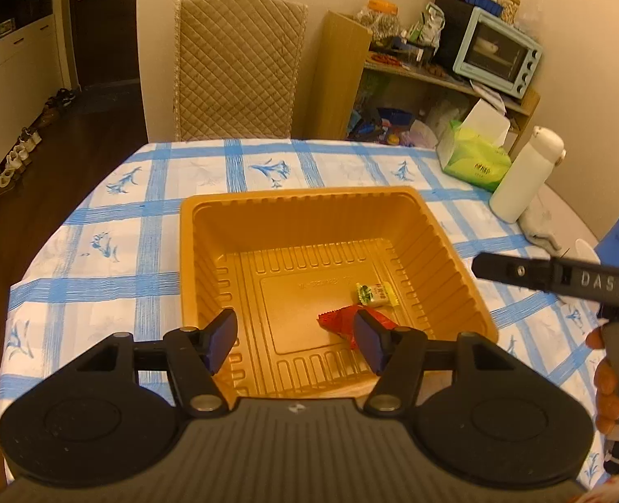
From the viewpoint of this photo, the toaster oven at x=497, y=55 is 87.8 centimeters away.
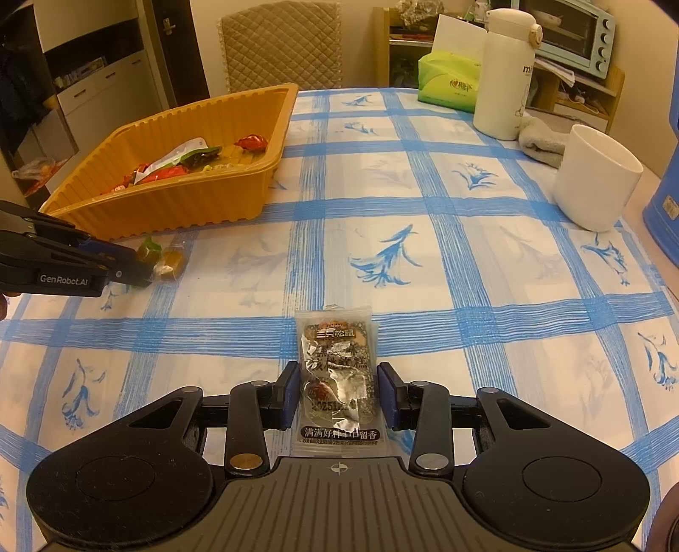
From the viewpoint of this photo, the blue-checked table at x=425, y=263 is 22.1 centimeters away.
